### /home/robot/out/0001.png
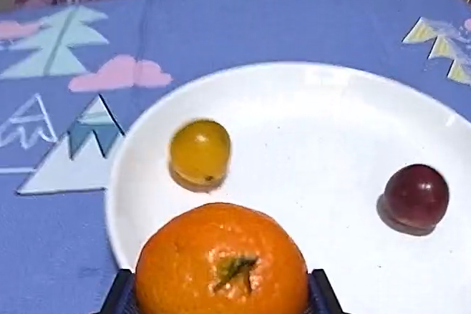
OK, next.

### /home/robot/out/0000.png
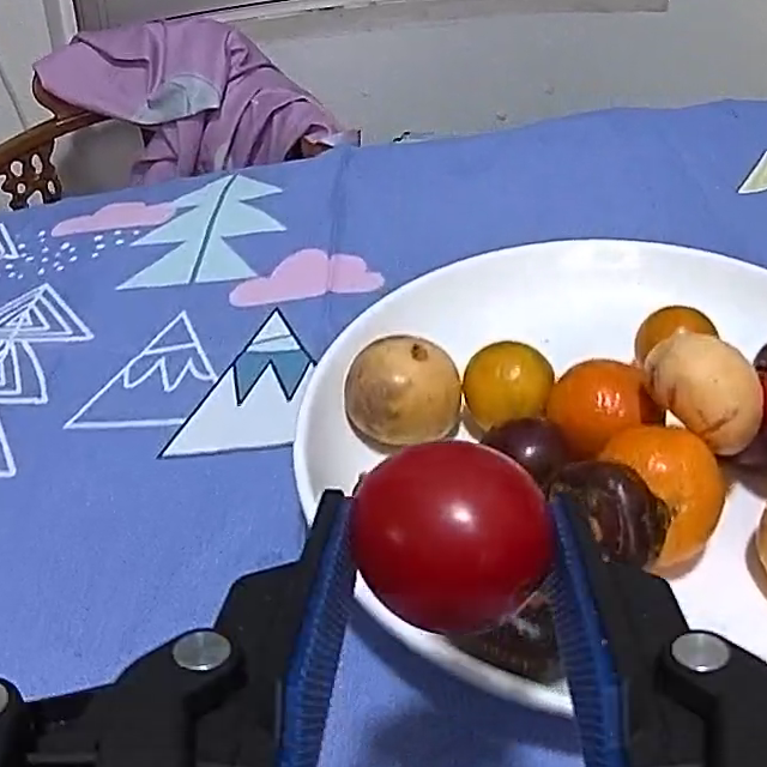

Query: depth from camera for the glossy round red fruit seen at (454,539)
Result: Close to 4 in.
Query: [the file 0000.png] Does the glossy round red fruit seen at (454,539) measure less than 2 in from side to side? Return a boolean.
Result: true
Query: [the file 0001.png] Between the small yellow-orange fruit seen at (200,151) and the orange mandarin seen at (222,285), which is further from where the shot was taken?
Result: The small yellow-orange fruit is deeper.
